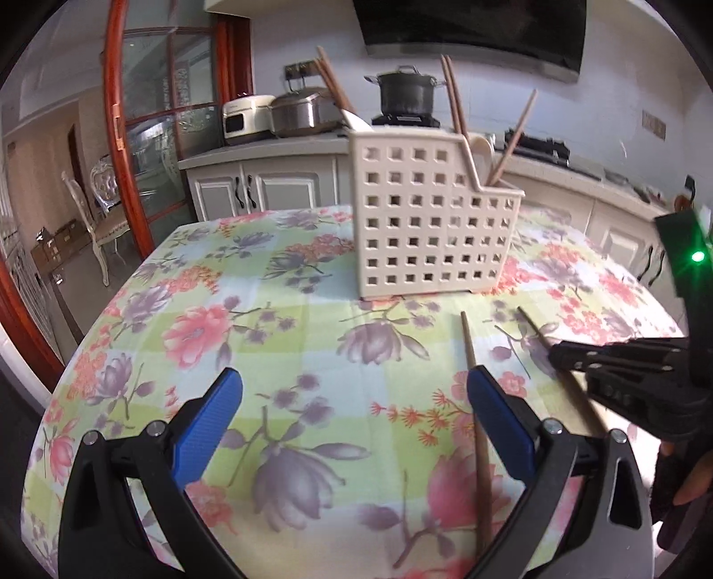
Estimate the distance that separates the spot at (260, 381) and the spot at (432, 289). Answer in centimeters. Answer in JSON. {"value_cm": 16.9}
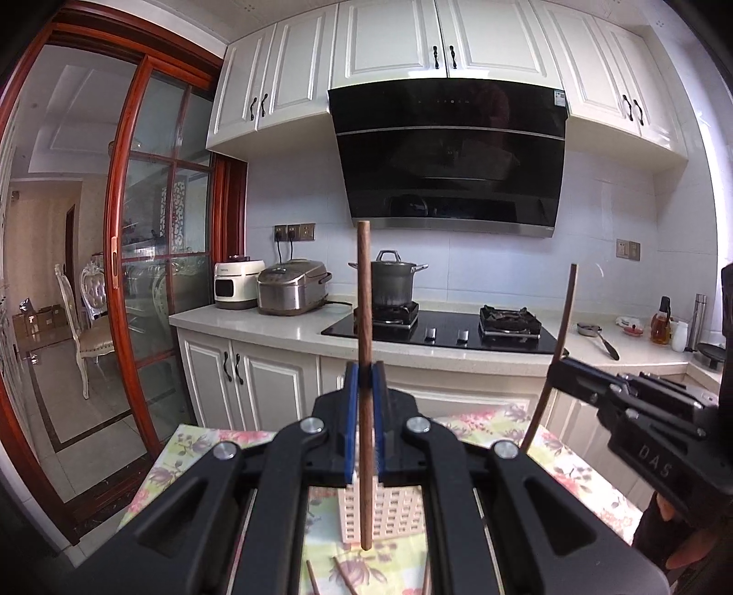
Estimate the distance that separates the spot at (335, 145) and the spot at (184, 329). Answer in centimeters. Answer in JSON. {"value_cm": 115.8}
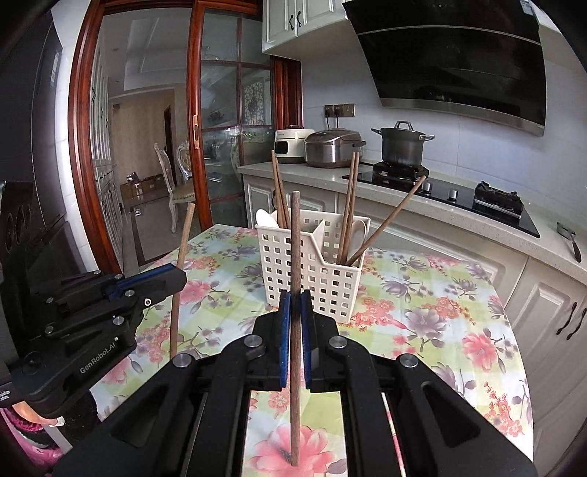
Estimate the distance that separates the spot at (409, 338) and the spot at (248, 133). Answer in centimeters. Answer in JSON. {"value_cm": 163.6}
